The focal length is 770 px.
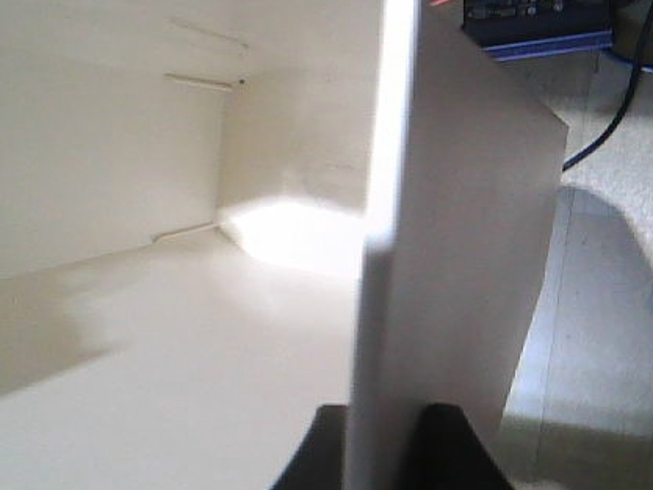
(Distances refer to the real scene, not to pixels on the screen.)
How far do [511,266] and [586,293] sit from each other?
64.8cm

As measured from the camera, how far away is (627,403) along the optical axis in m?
0.85

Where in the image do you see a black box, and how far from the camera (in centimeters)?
(537, 8), 87.4 centimeters

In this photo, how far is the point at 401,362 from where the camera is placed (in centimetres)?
10.9

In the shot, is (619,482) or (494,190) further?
(619,482)

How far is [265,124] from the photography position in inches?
23.59

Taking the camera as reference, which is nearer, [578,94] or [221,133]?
[221,133]

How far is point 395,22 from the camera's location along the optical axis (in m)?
0.10

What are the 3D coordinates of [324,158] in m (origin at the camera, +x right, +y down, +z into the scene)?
(-0.001, -0.066, 0.593)

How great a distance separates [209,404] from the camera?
0.32m

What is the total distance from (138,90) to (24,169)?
0.10 meters

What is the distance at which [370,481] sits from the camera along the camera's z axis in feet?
0.30

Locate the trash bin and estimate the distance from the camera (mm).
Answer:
(90, 389), 330 mm

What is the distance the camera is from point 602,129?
877mm

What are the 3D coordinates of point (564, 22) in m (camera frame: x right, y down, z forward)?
(0.266, -0.249, 0.858)

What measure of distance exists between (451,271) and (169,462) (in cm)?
16.7

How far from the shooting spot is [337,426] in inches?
4.16

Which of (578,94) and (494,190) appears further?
(578,94)

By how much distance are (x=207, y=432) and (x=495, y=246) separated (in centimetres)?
14.3
